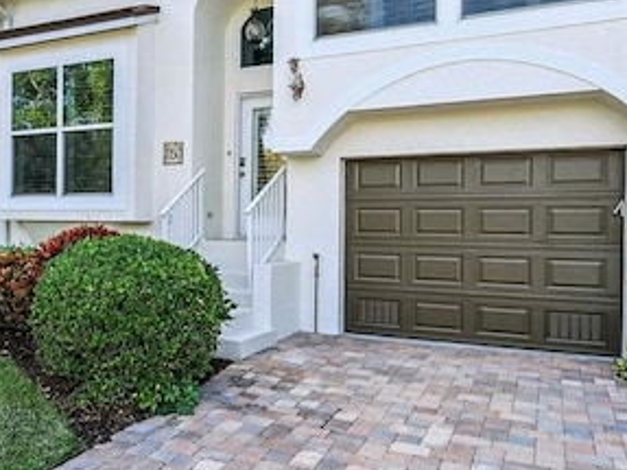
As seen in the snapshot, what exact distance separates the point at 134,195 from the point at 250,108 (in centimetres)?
222

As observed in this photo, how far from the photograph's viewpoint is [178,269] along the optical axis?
5.30 meters

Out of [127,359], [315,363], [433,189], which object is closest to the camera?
[127,359]

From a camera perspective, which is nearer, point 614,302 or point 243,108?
point 614,302

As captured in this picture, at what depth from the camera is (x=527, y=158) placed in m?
7.81

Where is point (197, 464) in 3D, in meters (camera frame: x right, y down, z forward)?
(-0.77, 1.50, 4.06)

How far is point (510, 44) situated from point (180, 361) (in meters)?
4.89

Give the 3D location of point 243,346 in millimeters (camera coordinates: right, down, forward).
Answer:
(-796, 1221, 6904)

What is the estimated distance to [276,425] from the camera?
488 centimetres

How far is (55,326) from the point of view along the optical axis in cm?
493

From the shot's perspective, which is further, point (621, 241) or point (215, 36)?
point (215, 36)

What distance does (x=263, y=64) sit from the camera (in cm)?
956

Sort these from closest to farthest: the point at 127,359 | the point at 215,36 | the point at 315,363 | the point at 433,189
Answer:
the point at 127,359 < the point at 315,363 < the point at 433,189 < the point at 215,36

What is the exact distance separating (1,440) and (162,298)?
1617 mm

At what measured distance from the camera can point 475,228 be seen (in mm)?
7907

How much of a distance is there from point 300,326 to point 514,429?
142 inches

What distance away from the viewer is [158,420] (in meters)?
4.80

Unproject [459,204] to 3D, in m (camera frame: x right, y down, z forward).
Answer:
(1.64, -0.36, 7.97)

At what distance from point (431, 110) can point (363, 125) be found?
0.83 meters

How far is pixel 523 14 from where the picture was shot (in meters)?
7.33

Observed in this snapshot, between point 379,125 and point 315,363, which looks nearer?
point 315,363

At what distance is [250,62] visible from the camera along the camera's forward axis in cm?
963

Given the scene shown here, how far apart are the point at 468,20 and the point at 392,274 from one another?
9.93 ft
